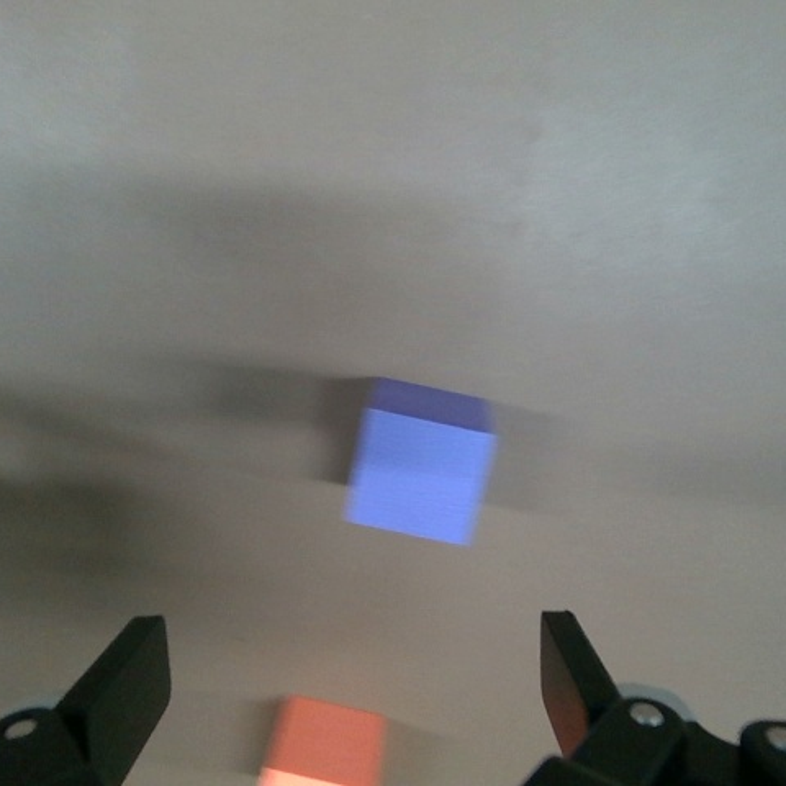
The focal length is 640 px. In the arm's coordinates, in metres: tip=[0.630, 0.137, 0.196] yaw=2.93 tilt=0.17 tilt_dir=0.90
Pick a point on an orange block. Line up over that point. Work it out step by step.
Orange block: at (329, 742)
Going straight down, the gripper lands at: (393, 443)
Error right in the image: about -0.045 m
Error up in the image: about -0.210 m
Image right, in the arm's axes = (cos(yaw), sin(yaw)) = (cos(2.93), sin(2.93)) = (-0.978, 0.210)
Image up, in the arm's axes = (-sin(yaw), cos(yaw)) = (-0.210, -0.978)
Move = error right * image right + error up * image up = -0.045 * (-0.978, 0.210) + (-0.210) * (-0.210, -0.978) = (0.088, 0.196) m
New position = tip + move = (0.630, 0.137) + (0.088, 0.196) = (0.718, 0.333) m
Distance to move = sqrt(0.088^2 + 0.196^2) = 0.215 m
Lined up already (within 0.02 m)? 0.215 >= 0.02, so no
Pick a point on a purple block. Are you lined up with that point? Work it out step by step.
Purple block: at (424, 475)
Going straight down, the gripper lands at: (393, 443)
Error right in the image: about 0.015 m
Error up in the image: about -0.016 m
Image right, in the arm's axes = (cos(yaw), sin(yaw)) = (cos(2.93), sin(2.93)) = (-0.978, 0.210)
Image up, in the arm's axes = (-sin(yaw), cos(yaw)) = (-0.210, -0.978)
Move = error right * image right + error up * image up = 0.015 * (-0.978, 0.210) + (-0.016) * (-0.210, -0.978) = (-0.011, 0.019) m
New position = tip + move = (0.630, 0.137) + (-0.011, 0.019) = (0.619, 0.156) m
Distance to move = sqrt((-0.011)^2 + 0.019^2) = 0.022 m
Lined up (within 0.02 m)? 0.022 >= 0.02, so no
